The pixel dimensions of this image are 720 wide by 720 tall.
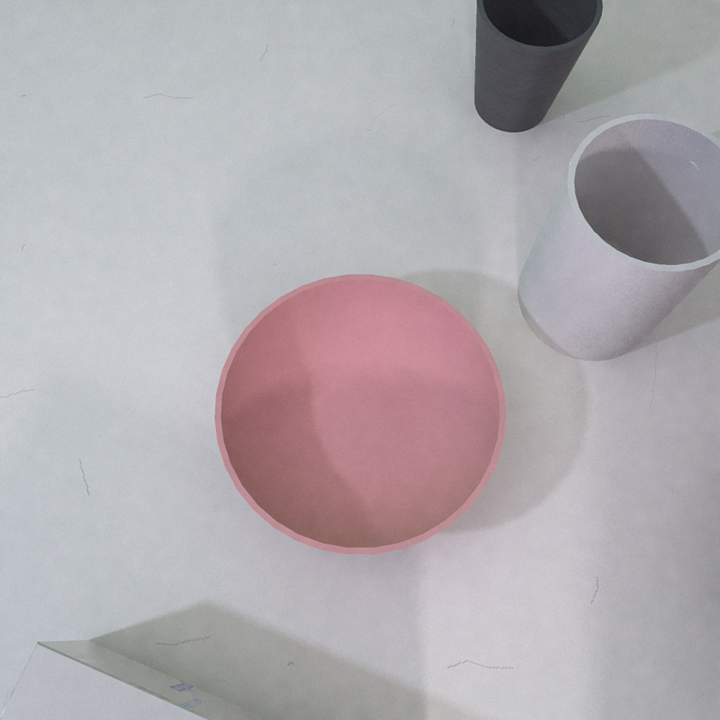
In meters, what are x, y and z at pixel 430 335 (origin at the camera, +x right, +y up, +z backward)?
(0.037, 0.013, -0.399)

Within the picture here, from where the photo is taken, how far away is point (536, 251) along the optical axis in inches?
15.27

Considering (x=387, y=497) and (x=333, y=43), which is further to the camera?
(x=333, y=43)

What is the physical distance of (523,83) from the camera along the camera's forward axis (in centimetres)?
41.8

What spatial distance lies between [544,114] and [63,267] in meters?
0.301

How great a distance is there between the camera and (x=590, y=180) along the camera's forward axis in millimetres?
382

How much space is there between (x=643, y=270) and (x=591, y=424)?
11.5cm

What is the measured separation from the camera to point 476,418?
0.383m

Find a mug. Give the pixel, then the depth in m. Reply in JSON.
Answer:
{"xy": [640, 214], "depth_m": 0.406}

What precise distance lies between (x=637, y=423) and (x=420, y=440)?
0.117 metres

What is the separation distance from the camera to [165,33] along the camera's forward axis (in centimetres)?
49.6

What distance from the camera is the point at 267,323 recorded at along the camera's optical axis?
0.386 metres

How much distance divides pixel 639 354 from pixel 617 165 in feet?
0.352

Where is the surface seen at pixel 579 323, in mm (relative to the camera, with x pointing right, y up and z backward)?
(110, 18, -381)

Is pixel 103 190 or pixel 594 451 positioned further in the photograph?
pixel 103 190

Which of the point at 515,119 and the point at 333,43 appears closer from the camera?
the point at 515,119

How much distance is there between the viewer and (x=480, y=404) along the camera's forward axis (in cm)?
38.2

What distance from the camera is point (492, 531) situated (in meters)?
0.388
